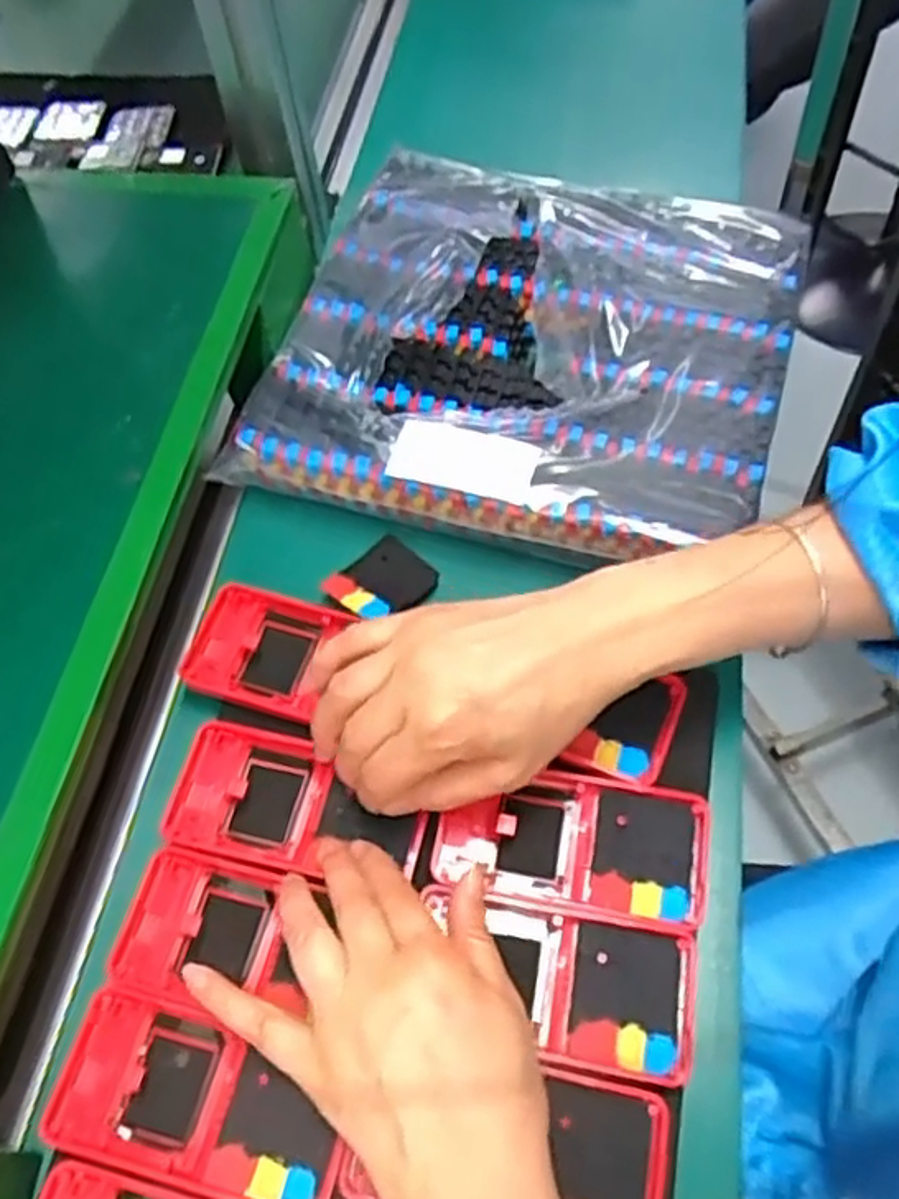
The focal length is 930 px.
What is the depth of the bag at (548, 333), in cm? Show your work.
Opposite edges: (296, 313), (779, 407)
Real size ≈ 30.0 cm
Size in pixels = √((779 - 296)² + (407 - 313)²) = 492 px
Depth = focal length × real size / size in pixels = 930 × 30.0 / 492 = 56.7 cm
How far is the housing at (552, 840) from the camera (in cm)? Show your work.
Opposite edges: (438, 820), (706, 864)
Real size ≈ 12.7 cm
Size in pixels = √((706 - 438)² + (864 - 820)²) = 272 px
Depth = focal length × real size / size in pixels = 930 × 12.7 / 272 = 43.4 cm
